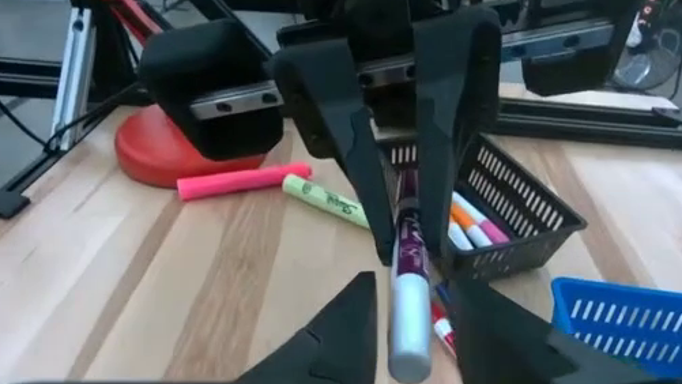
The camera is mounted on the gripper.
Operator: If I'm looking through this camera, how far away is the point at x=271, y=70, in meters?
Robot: ~0.160 m
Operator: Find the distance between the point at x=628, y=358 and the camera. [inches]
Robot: ~10.5 in
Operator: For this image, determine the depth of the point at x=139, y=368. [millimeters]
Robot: ~264 mm
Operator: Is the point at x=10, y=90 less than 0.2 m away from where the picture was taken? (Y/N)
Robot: N
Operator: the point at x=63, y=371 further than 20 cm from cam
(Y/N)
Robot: Y
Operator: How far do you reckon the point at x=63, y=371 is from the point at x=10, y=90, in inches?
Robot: ~16.9 in
